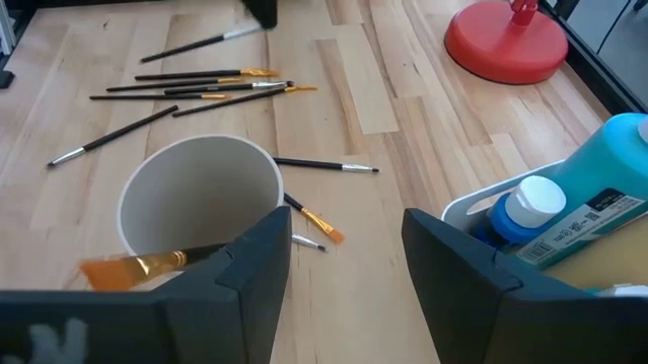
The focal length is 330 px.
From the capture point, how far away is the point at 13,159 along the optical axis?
0.331 metres

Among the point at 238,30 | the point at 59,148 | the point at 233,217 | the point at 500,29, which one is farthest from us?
the point at 238,30

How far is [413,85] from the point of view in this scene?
1.314 feet

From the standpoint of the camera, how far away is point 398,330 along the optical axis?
0.822 feet

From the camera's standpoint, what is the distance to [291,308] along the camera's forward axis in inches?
10.16

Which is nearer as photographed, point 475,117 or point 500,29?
point 475,117

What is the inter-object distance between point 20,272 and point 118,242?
0.252ft

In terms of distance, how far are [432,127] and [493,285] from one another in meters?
0.327

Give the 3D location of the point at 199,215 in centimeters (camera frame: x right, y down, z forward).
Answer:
(-8.6, 2.3, 22.7)

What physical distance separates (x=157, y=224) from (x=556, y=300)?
201 mm

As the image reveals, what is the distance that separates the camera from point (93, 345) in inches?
1.44

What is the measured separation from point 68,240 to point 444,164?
1.178ft

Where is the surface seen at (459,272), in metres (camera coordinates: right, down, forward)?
(0.030, 0.020, 0.072)

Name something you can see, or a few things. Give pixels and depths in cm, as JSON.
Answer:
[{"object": "cup", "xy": [198, 195], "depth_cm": 21.5}]

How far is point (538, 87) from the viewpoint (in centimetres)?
40.2

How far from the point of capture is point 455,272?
7.3 centimetres

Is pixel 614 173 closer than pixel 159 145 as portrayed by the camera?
Yes

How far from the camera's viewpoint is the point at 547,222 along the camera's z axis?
21.4cm
